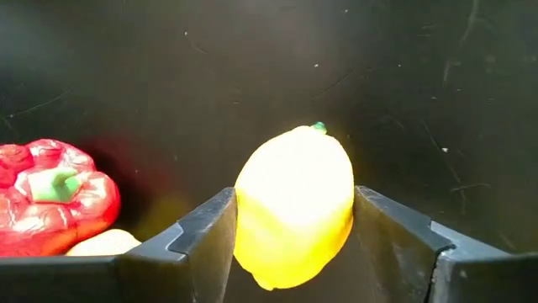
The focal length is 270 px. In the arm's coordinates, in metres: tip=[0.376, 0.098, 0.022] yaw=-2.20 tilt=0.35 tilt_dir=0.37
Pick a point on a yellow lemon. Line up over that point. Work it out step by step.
Yellow lemon: pixel (294, 198)
Going straight down, the gripper lands at: (301, 198)
Error right in the picture ~ 0.001 m
Error up in the picture ~ 0.004 m
Picture right, in the arm's axes = (cos(yaw), sin(yaw)) = (cos(-2.20), sin(-2.20)) = (-0.589, -0.808)
Picture up, in the arm's axes = (-sin(yaw), cos(yaw)) = (0.808, -0.589)
Move = error right * picture right + error up * picture up = 0.001 * (-0.589, -0.808) + 0.004 * (0.808, -0.589) = (0.003, -0.003) m
New position = tip + move = (0.376, 0.098) + (0.003, -0.003) = (0.379, 0.095) m
Length of the move = sqrt(0.003**2 + (-0.003)**2) = 0.004 m
Lined up to begin with (within 0.02 m)? 0.004 < 0.02, so yes
